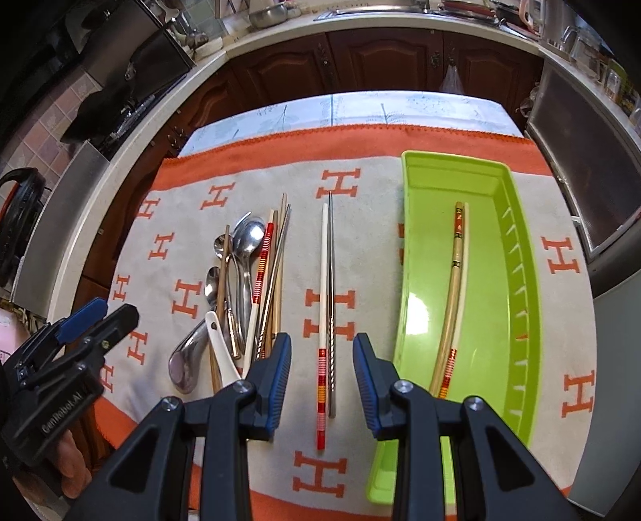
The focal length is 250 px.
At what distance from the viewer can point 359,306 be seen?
0.21 meters

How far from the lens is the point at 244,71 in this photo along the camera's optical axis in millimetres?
621

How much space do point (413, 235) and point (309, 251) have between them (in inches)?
4.12

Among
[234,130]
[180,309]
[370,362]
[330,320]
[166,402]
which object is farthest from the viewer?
[234,130]

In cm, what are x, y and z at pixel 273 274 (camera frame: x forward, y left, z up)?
(23.7, 4.6, 0.2)

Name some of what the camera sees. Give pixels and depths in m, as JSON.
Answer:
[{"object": "tray", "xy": [517, 281], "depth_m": 0.168}]

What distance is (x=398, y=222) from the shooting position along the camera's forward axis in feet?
0.77

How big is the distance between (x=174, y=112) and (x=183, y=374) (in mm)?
616

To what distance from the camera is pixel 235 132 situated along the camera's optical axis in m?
0.39

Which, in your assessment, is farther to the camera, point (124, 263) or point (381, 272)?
point (124, 263)

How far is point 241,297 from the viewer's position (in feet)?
0.79

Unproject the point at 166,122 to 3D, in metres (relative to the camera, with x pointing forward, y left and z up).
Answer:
(0.426, 0.384, 0.381)

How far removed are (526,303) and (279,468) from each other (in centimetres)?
25.8

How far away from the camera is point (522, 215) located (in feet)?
0.53

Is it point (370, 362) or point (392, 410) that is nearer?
point (392, 410)

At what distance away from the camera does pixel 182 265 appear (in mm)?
283

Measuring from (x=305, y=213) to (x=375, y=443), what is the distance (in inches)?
9.38

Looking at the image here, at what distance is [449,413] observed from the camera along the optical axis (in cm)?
6.8
